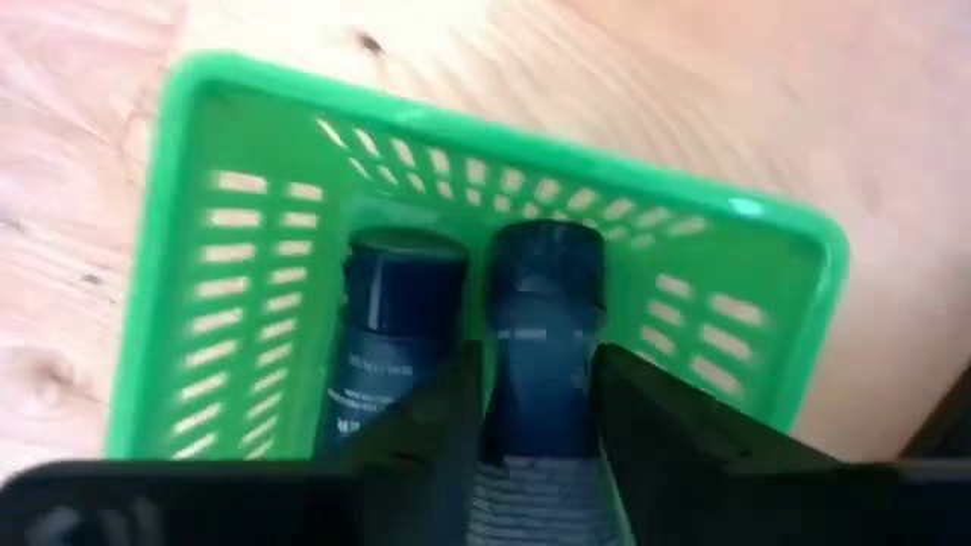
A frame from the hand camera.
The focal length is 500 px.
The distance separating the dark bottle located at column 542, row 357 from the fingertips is 1.9 cm.
